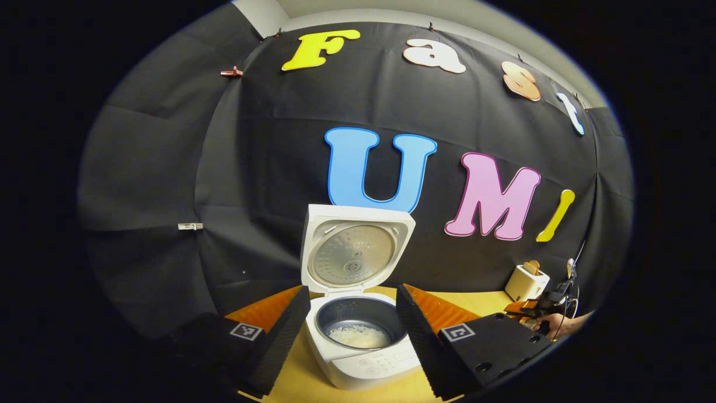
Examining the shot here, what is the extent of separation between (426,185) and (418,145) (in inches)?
5.32

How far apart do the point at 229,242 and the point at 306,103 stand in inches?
25.50

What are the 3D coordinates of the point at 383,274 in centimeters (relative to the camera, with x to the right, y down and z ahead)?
(6.7, 21.2, 44.4)

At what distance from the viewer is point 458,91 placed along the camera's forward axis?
17.89 inches

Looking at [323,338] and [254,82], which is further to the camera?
[254,82]

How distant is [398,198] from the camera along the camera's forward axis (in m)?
0.543

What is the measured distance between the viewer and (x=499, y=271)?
1.828ft

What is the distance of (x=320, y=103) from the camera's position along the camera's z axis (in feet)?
1.722

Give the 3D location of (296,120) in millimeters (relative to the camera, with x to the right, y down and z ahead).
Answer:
(-204, -307, 545)

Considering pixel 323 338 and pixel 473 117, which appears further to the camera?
pixel 473 117

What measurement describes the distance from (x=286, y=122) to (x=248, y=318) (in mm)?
636

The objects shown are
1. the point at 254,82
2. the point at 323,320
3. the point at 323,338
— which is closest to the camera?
the point at 323,338

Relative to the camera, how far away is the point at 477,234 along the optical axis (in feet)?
1.762

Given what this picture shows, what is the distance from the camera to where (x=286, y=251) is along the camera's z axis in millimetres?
706

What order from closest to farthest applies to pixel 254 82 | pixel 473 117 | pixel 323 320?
pixel 323 320
pixel 473 117
pixel 254 82

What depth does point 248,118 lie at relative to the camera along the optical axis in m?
0.562

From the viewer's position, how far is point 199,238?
0.491m

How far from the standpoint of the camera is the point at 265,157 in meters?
0.588

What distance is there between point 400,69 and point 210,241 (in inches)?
38.61

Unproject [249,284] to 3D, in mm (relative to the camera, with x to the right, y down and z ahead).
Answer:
(-464, 401, 629)

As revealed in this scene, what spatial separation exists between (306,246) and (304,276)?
0.295 feet

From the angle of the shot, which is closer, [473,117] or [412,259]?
[473,117]

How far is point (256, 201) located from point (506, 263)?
1029 millimetres
